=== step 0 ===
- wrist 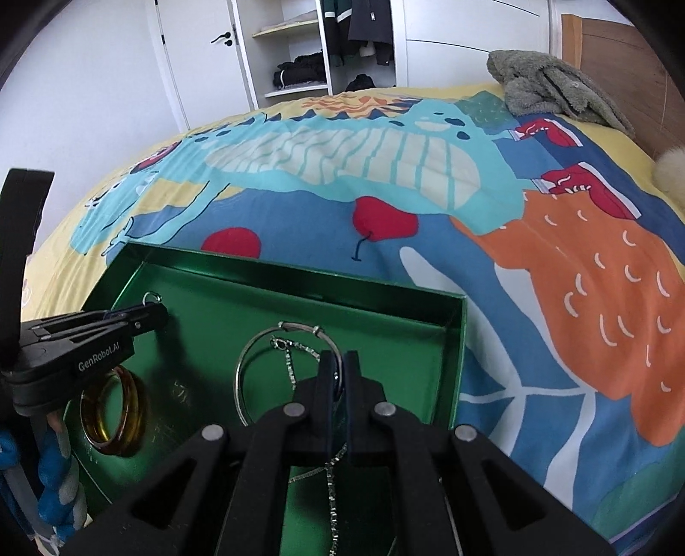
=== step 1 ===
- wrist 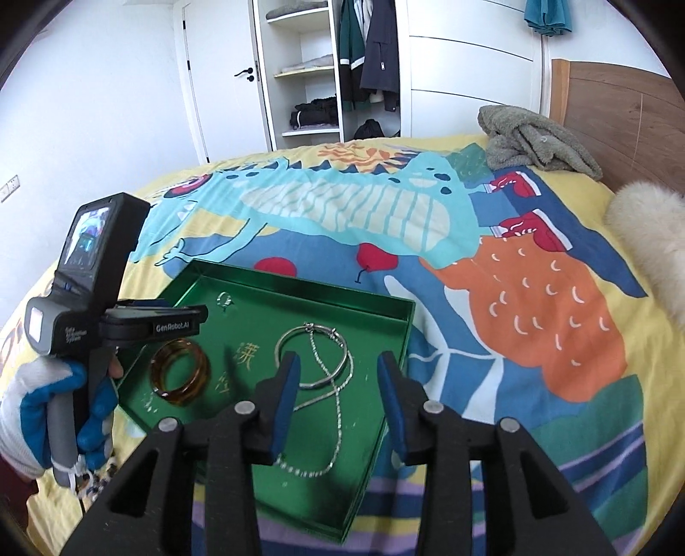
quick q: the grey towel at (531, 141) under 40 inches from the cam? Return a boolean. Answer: True
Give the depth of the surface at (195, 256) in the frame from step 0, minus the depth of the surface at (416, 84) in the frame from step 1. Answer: -29.6 inches
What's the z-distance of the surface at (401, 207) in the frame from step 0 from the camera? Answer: 8.1 inches
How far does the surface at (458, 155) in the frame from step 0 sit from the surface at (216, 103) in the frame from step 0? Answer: 78.0 inches
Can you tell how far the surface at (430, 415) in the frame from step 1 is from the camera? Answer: 2.9 inches
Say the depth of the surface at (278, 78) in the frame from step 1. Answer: 44.3 inches
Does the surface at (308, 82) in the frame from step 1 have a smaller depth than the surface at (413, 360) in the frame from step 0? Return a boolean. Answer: False
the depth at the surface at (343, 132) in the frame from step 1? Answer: 50.1 inches
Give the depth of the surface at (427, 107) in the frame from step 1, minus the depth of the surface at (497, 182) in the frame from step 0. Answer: 30.1 inches
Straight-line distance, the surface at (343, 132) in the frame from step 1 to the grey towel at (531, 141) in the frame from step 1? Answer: 43.7 inches
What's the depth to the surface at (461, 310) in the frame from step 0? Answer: 4.9 inches
